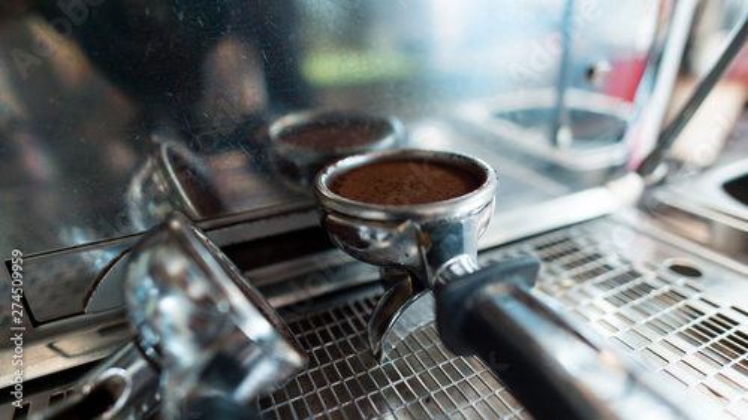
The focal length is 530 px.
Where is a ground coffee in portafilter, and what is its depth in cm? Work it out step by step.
Location: (404, 183)
Edges: (328, 186), (483, 180)
Span in pixels = √((483 − 328)² + (186 − 180)²) = 155 px
Physical span ≈ 5.8 cm
Depth = focal length × physical span ÷ span in pixels = 530 × 5.8 ÷ 155 = 19.8 cm
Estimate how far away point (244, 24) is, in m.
0.205
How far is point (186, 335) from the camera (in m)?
0.142
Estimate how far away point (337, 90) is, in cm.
23.0
